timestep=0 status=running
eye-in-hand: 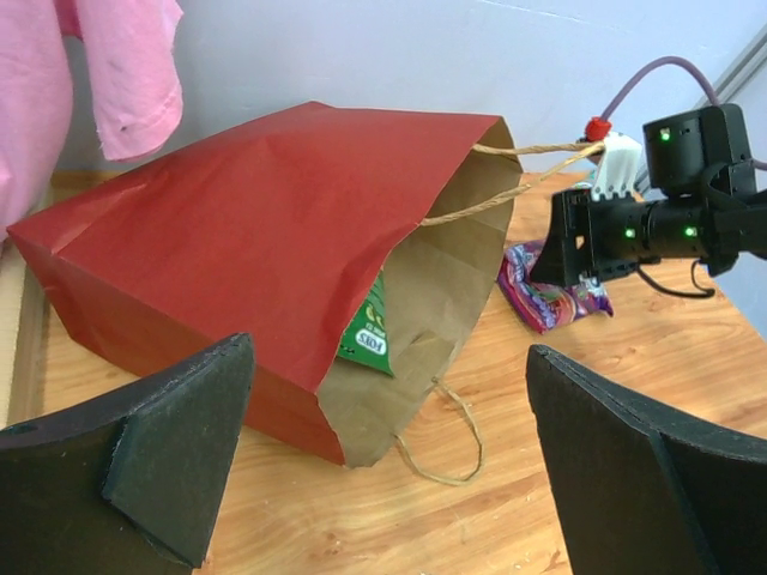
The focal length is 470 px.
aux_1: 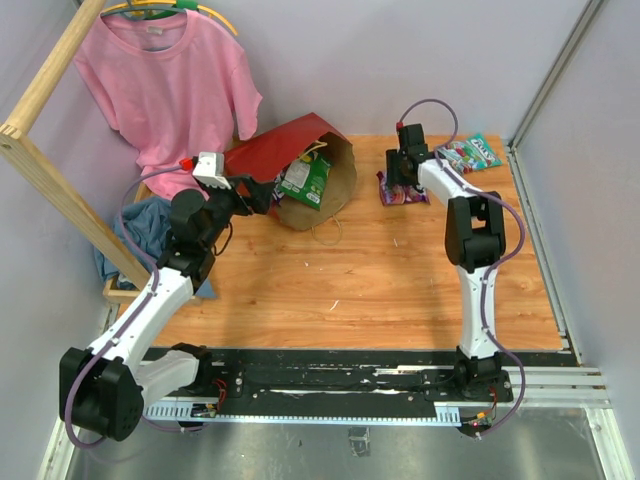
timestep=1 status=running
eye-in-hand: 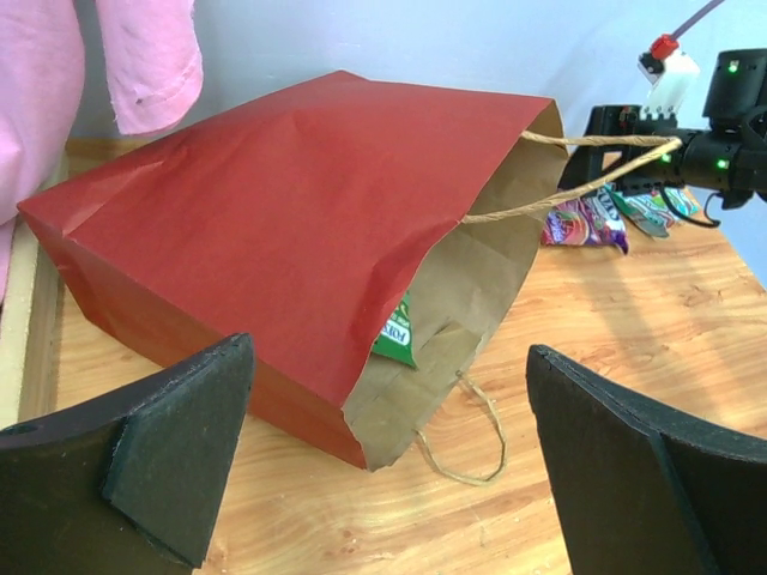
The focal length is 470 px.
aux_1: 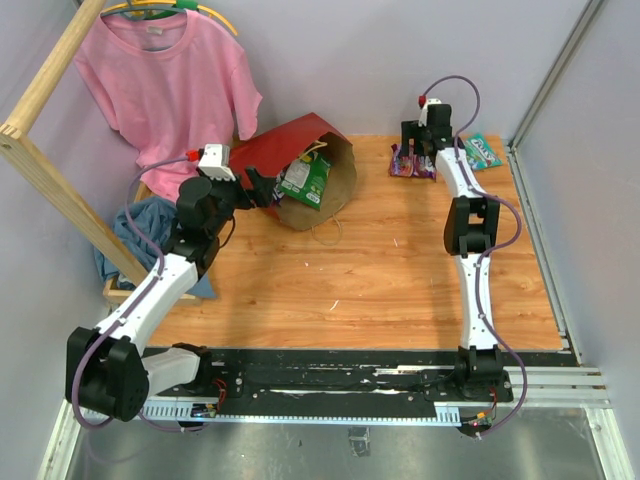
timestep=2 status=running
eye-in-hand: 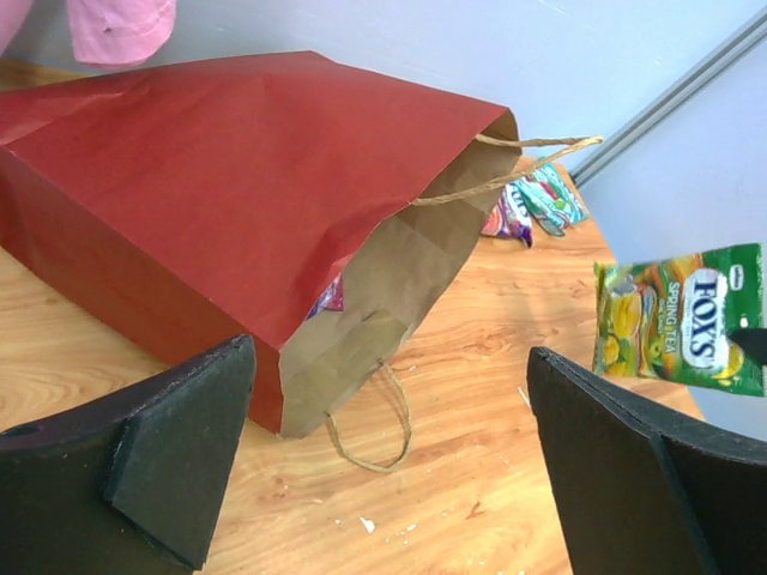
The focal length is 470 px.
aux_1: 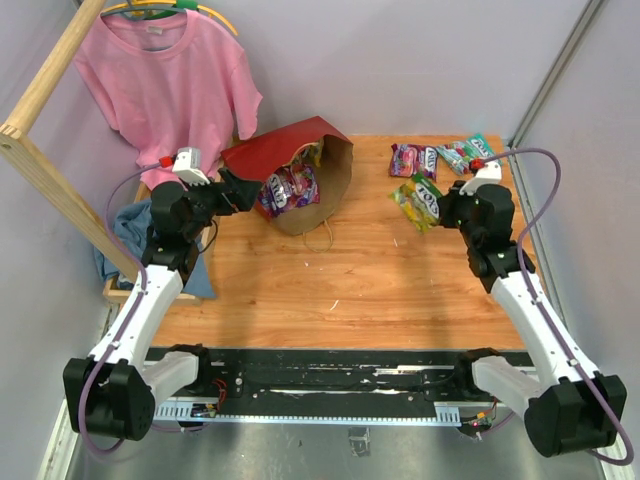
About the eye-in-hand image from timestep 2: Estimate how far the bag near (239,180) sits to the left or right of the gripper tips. About 9.1 centimetres to the left.
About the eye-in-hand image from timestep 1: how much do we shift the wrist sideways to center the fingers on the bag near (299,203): 5.6 centimetres to the left, roughly.
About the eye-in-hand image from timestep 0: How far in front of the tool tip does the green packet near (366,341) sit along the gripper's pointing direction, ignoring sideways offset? Close to 16.7 centimetres.
